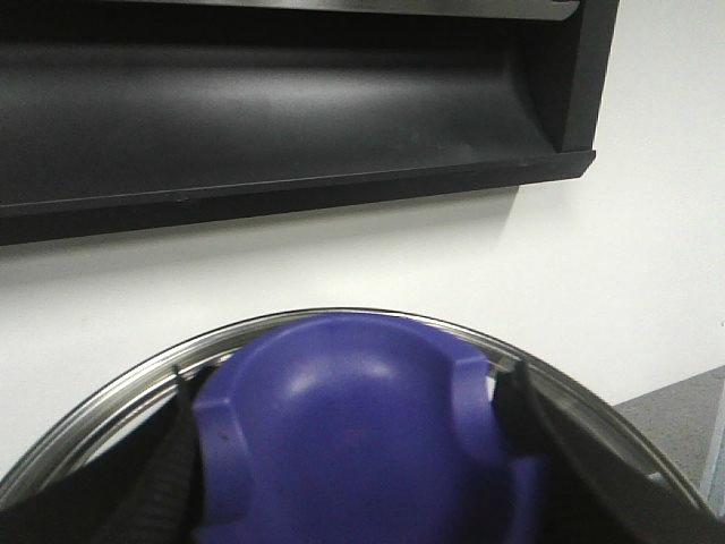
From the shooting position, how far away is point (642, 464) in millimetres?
158

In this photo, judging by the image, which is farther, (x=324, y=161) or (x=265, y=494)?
(x=324, y=161)

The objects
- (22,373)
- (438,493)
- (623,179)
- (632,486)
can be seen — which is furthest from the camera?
(623,179)

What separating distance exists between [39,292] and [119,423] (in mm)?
254

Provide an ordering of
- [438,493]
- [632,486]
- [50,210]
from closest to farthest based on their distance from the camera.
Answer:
[632,486], [438,493], [50,210]

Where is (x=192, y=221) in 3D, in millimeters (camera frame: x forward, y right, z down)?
(330, -102, -15)

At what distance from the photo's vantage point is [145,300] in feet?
1.289

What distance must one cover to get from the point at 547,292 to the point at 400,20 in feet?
1.038

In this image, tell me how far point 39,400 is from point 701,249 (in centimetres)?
69.0

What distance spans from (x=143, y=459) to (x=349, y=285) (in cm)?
39.7

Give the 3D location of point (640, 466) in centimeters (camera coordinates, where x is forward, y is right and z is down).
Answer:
(15.8, 7.8, 6.2)

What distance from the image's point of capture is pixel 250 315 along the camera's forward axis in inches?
17.06

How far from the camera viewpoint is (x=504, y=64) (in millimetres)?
442

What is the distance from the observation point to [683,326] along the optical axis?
0.691 metres

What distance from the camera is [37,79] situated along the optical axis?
30.1 cm

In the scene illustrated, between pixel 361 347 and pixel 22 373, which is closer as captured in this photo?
pixel 361 347

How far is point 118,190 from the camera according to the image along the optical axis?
310 mm

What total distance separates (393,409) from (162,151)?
271mm

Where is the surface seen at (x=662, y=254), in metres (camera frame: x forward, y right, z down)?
(0.635, 0.338, 0.008)

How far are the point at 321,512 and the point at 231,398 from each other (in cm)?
2.3

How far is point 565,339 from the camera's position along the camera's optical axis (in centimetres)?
60.2

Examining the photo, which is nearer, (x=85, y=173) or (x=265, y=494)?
(x=265, y=494)

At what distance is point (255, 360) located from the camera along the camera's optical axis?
0.096 m
